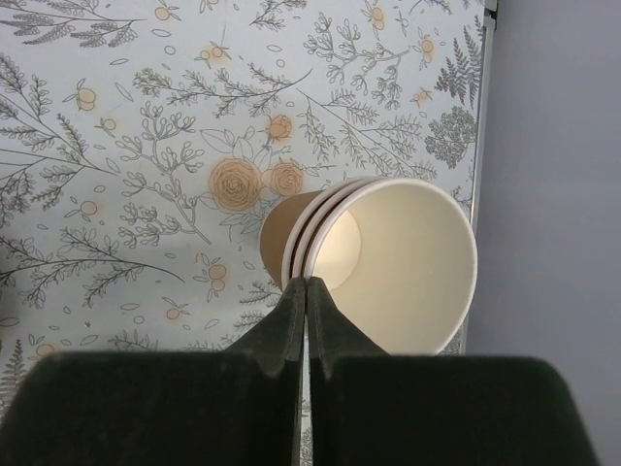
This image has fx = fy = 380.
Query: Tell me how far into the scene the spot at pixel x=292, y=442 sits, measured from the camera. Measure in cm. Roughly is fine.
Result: About 6 cm
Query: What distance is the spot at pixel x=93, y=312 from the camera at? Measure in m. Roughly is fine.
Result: About 0.25 m
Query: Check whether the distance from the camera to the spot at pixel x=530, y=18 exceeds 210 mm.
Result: Yep
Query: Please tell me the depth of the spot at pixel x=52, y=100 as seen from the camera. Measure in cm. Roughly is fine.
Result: About 23 cm
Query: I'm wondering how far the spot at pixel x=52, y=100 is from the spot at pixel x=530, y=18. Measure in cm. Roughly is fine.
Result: About 43 cm
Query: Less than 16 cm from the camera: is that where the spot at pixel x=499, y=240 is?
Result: Nope
